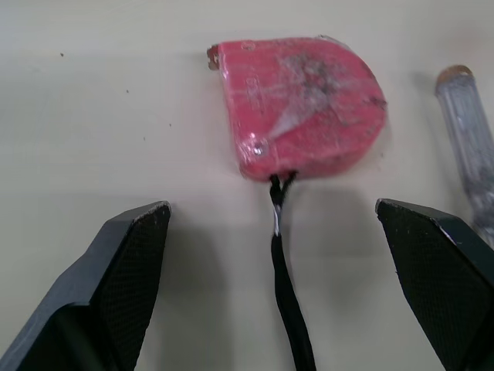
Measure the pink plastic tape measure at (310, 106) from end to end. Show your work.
True size: about 5.7 cm
Endpoints: (227, 113), (385, 101)
Size in the image = sqrt((385 - 227)^2 + (113 - 101)^2) = 158 px
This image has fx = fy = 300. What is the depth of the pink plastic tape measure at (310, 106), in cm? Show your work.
Distance from the camera = focal length * true size / size in the image = 300 * 5.7 / 158 = 10.8 cm
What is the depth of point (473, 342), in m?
0.06
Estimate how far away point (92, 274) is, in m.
0.06
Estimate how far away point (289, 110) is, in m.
0.10
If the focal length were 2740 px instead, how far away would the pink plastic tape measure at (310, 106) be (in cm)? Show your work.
Distance from the camera = focal length * true size / size in the image = 2740 * 5.7 / 158 = 98.8 cm
